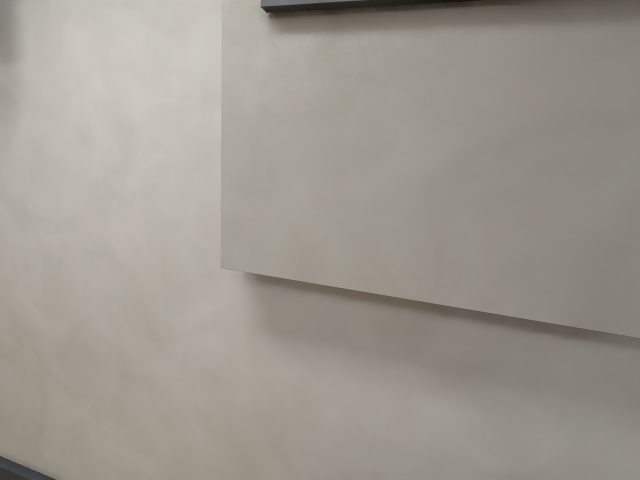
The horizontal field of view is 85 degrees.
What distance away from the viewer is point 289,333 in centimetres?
136.6

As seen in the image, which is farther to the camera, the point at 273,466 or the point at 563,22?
the point at 273,466

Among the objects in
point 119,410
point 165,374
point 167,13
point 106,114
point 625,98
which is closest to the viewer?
point 625,98

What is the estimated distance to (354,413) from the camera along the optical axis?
1347 millimetres

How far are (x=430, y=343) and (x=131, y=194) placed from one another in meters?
1.316

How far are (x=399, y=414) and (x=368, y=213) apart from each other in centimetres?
77.7

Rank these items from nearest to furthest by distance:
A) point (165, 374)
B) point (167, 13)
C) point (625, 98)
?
point (625, 98) < point (167, 13) < point (165, 374)

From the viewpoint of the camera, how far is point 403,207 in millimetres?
1011

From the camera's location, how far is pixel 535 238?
3.037 feet

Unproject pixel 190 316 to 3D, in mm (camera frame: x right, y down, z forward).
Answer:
(-552, 326, 1495)

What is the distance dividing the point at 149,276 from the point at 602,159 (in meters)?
1.613

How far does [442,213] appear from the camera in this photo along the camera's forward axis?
983 mm

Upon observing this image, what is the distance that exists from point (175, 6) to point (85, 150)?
0.705m

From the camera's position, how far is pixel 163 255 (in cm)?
147.6

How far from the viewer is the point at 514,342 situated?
112.4cm

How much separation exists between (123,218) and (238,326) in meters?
0.680

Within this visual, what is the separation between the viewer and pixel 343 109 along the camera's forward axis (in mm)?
1009

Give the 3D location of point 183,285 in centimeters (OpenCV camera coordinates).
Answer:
(-57.4, 19.1, 147.5)

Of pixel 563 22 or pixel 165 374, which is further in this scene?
pixel 165 374

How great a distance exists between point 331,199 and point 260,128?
316 millimetres

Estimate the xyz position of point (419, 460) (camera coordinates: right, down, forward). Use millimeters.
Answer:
(370, 819, 1303)

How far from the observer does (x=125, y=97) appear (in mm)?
1385
